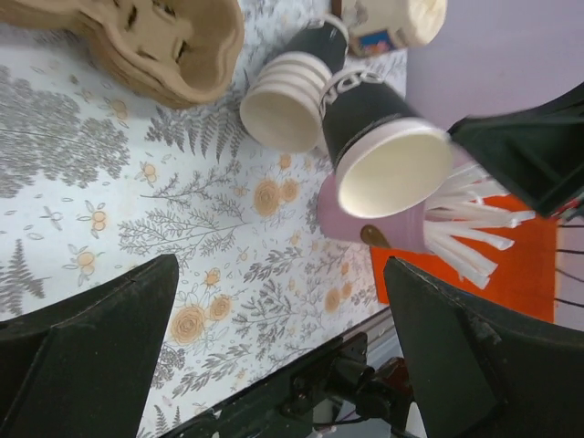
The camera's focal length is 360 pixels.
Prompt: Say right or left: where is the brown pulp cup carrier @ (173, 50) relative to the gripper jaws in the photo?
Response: Left.

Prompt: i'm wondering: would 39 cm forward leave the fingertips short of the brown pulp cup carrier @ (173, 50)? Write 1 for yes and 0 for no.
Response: 0

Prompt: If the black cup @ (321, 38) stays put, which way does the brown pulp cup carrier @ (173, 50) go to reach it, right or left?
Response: Right.

